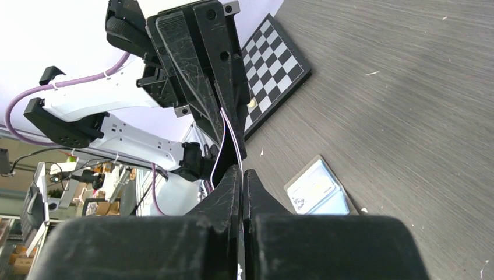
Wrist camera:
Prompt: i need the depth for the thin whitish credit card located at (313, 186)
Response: 0.464 meters

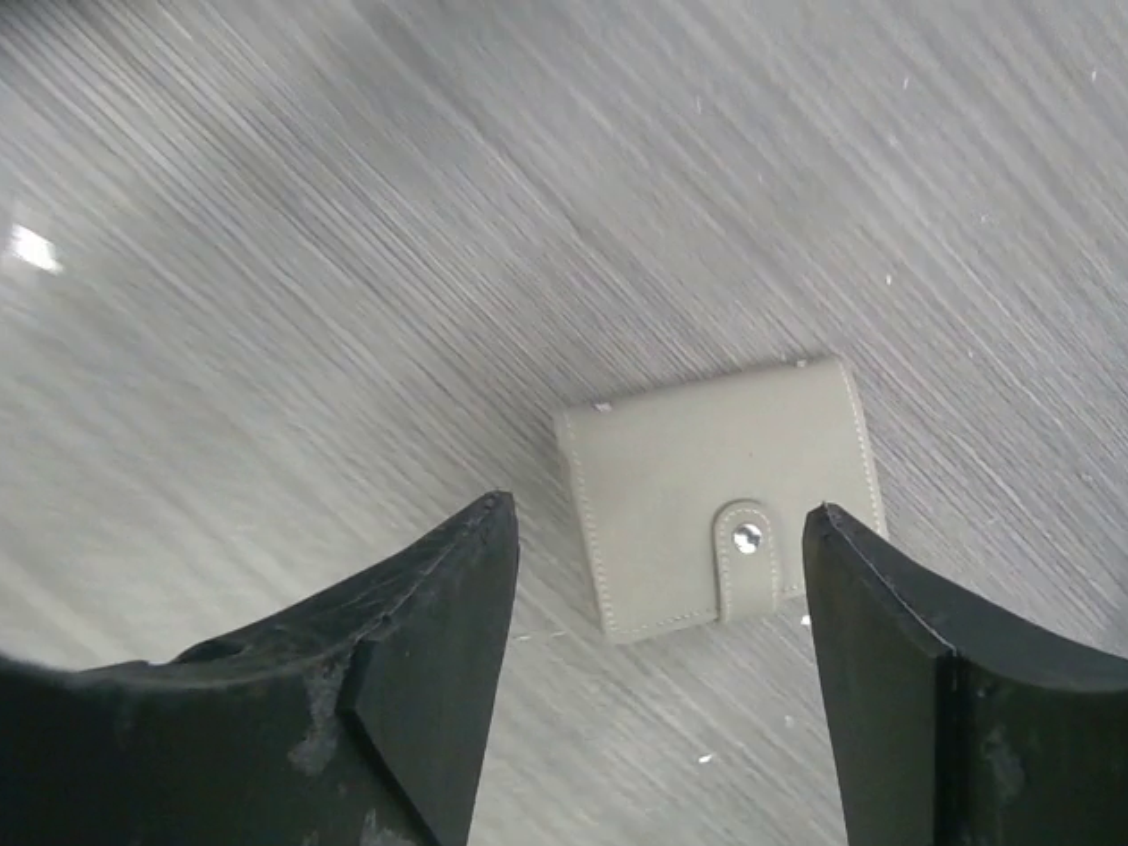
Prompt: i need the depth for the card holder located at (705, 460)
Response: 0.277 meters

